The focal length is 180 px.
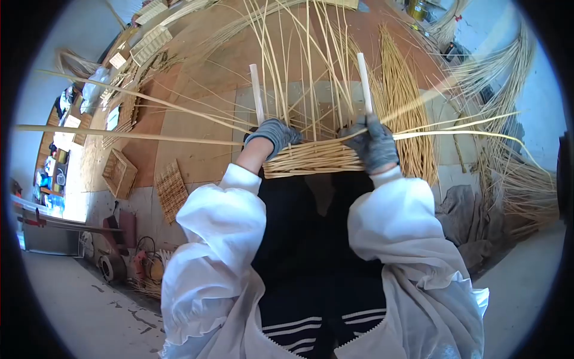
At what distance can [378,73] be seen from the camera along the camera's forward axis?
3.480 ft

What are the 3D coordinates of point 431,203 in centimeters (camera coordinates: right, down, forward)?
(26.4, 4.9, 26.9)

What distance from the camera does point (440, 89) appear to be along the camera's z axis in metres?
1.01

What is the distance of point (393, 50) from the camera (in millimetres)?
1102

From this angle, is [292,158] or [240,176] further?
[292,158]

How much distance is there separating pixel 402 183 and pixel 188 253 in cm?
33.9

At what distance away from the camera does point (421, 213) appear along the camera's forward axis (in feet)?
0.81

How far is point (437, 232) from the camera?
25.4cm

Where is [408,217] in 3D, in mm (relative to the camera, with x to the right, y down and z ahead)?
(190, 64, 250)

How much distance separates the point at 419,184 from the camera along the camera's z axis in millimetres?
246

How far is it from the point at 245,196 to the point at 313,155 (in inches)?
7.27

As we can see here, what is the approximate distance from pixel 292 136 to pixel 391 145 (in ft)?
0.63

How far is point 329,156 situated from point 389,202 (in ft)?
0.53

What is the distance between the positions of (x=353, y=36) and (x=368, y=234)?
1675 millimetres

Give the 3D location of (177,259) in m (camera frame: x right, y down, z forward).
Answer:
(-0.169, 0.121, 0.213)

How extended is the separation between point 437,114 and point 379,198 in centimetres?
127.7

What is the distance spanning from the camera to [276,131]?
0.31m

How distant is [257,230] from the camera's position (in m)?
0.28

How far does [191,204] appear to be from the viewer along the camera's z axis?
244mm
